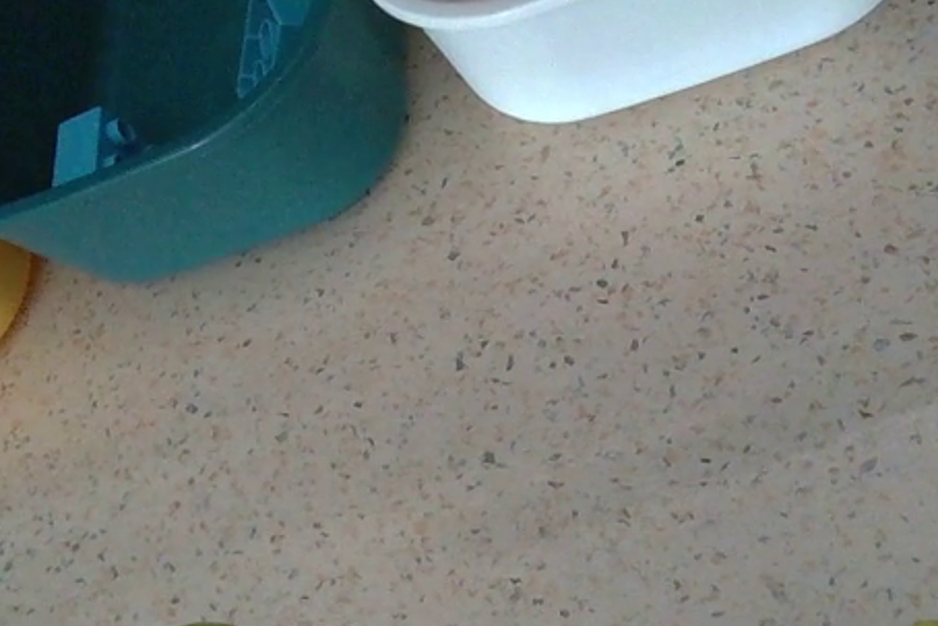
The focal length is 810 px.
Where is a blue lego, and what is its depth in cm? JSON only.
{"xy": [94, 139], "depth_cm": 28.0}
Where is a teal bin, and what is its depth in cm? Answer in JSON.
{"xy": [158, 77], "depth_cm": 33.0}
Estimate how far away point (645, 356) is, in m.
0.221
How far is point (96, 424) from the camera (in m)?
0.280
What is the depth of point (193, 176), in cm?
22.3
